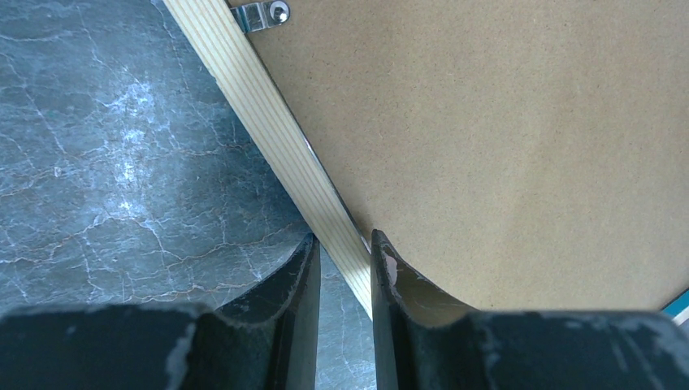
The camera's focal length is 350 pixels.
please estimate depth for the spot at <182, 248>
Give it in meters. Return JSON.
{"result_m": 0.14}
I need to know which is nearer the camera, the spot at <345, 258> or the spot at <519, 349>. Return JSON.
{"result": "spot at <519, 349>"}
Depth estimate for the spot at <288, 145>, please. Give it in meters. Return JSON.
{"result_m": 0.12}
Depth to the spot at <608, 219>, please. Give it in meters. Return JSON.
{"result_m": 0.21}
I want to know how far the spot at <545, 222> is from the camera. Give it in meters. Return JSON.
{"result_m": 0.19}
